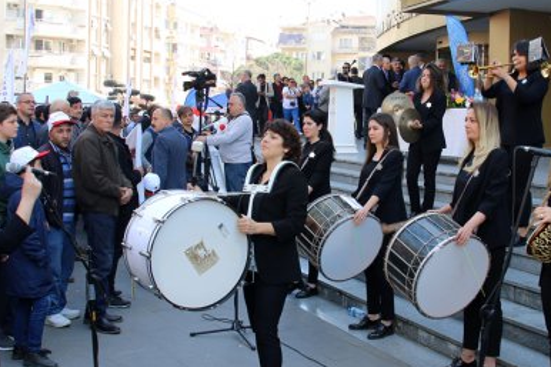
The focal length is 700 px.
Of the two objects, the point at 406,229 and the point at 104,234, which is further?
the point at 104,234

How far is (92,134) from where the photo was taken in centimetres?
694

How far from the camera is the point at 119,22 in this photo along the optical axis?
7223 cm

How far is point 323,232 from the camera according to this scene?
5860mm

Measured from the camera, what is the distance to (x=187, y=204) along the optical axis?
4.60 m

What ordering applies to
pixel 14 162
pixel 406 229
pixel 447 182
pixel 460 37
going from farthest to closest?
pixel 460 37 > pixel 447 182 > pixel 406 229 > pixel 14 162

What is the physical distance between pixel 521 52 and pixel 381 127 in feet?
5.88

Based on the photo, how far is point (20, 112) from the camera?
9.73 meters

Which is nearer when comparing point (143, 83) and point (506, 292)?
point (506, 292)

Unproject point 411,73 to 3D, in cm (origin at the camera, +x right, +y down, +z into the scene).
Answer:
(249, -201, 1268)

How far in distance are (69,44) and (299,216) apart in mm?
66086

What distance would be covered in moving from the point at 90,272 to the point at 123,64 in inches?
2747

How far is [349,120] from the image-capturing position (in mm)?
14245

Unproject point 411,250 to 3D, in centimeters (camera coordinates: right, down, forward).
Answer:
(98, 48, 501)

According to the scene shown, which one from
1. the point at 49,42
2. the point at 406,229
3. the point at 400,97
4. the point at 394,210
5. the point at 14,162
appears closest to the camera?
the point at 14,162

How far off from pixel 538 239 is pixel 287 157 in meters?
1.85

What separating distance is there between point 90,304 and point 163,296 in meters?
0.50

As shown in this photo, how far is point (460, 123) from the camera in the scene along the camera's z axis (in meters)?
11.2

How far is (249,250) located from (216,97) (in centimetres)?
1003

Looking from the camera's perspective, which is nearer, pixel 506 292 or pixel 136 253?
pixel 136 253

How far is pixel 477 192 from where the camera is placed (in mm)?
5236

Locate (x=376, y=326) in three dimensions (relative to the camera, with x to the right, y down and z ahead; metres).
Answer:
(0.98, 1.38, 6.82)

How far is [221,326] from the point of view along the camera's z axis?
717cm
